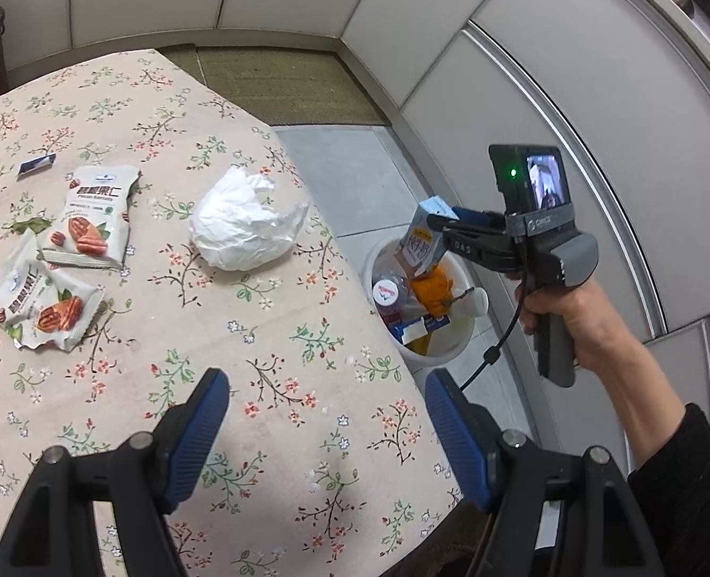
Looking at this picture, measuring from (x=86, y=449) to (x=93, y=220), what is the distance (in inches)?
6.66

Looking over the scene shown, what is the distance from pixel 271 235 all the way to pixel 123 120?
0.719 feet

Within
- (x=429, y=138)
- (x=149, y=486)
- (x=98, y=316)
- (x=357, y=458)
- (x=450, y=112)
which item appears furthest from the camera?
(x=429, y=138)

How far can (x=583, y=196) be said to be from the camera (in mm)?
460

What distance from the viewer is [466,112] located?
0.606 meters

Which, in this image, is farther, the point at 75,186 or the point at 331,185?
the point at 331,185

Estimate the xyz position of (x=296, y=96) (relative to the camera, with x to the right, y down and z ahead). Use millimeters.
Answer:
(-142, -500, 736)

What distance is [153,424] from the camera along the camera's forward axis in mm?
175

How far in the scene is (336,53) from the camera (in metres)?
0.910

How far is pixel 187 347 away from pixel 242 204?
109 mm

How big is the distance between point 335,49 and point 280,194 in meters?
0.918

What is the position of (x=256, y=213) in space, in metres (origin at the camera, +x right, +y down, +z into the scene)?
(-0.067, -0.052, 0.213)

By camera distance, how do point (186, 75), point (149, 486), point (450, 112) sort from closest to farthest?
point (149, 486) → point (186, 75) → point (450, 112)

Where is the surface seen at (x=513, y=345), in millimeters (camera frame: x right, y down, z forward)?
(375, 130, 696)

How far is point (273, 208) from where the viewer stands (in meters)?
0.279

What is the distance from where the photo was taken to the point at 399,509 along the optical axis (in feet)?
0.744

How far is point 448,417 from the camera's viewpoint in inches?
3.77

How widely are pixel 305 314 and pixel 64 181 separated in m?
0.255

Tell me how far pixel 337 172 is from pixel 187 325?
0.561 meters

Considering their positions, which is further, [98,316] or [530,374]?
[530,374]

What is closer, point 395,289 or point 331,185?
point 395,289

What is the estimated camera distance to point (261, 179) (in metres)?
0.232

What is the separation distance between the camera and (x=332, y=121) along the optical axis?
75.2 cm
